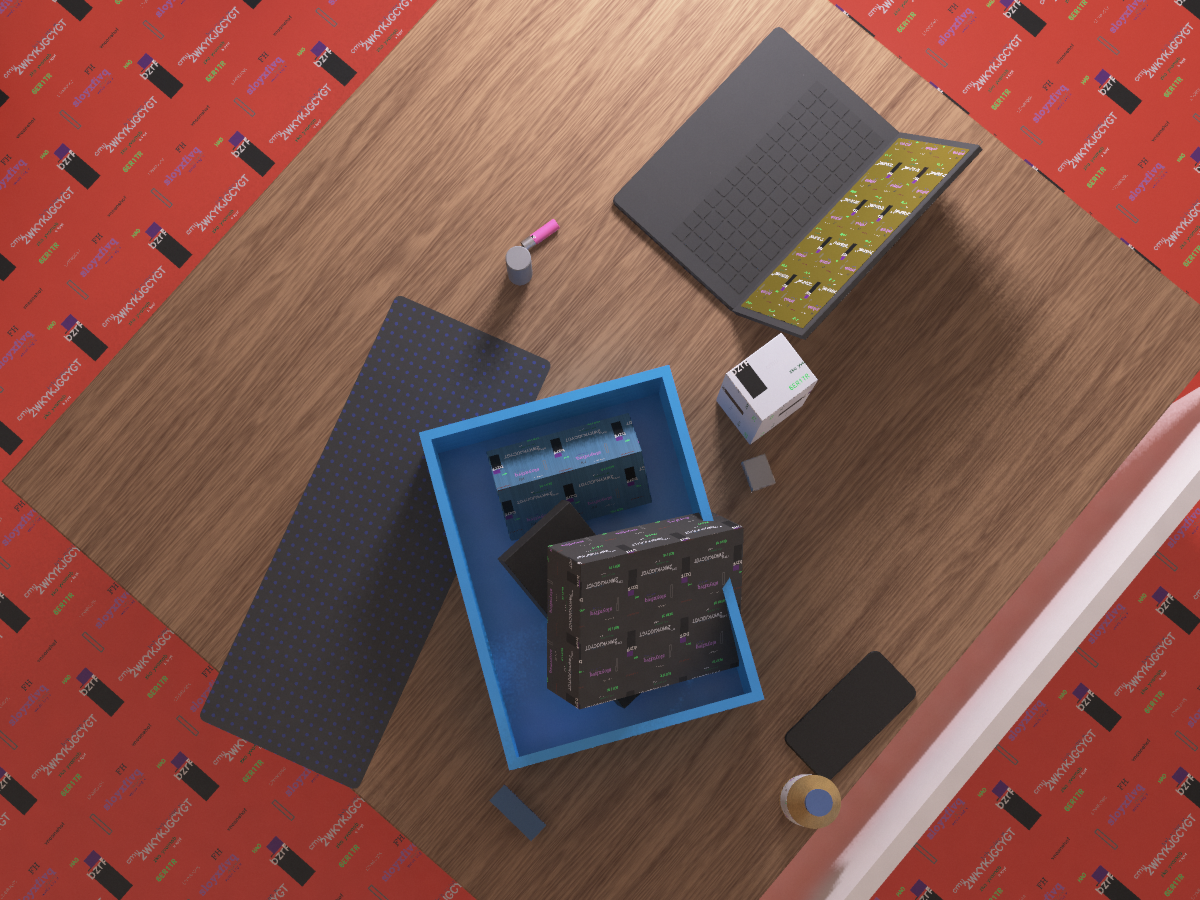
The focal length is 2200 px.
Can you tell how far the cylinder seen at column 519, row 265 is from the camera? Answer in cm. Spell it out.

two hundred sixty centimetres

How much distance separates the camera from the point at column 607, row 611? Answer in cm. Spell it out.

two hundred forty-three centimetres

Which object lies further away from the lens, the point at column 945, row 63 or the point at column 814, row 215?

the point at column 945, row 63

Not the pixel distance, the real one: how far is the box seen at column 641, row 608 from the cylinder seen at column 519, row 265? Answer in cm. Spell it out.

forty-five centimetres

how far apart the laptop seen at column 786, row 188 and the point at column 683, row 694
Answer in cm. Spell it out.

sixty-three centimetres

